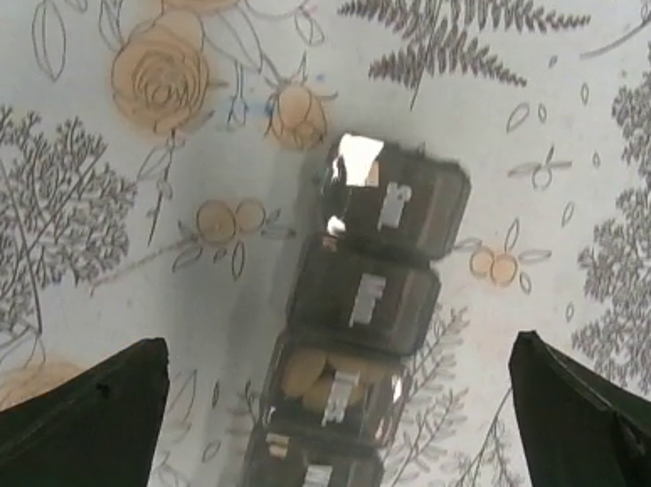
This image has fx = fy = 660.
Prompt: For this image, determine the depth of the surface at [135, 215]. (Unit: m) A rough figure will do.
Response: 0.19

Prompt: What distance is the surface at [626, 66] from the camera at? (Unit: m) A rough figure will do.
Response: 0.21

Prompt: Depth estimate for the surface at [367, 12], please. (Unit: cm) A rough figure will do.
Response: 19

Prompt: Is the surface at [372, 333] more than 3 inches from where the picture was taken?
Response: Yep.

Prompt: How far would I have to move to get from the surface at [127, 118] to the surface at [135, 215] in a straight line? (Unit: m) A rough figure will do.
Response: 0.03

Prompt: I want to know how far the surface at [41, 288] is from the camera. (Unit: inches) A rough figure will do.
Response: 7

